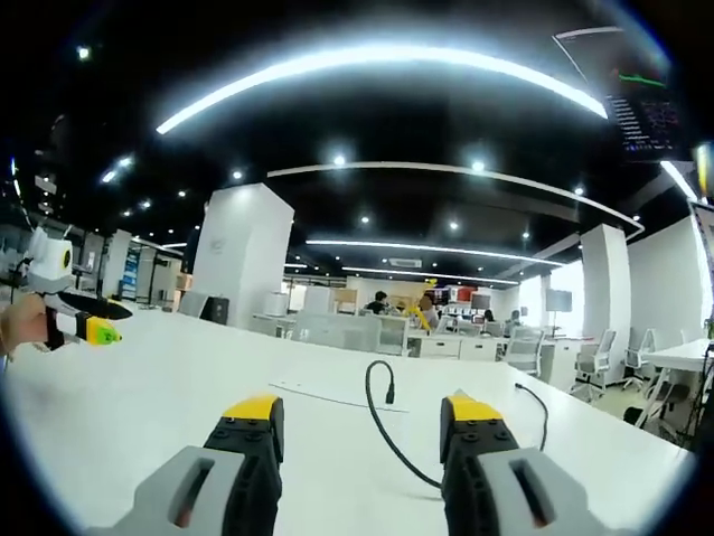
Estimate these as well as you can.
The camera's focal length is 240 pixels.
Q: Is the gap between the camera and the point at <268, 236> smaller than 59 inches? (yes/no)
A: No
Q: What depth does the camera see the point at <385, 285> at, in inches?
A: 214.1
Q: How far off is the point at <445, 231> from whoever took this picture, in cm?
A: 471.1
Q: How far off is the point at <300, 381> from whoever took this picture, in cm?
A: 50.6
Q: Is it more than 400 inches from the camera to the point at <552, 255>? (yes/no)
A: No
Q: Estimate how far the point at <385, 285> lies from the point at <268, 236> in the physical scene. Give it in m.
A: 3.057
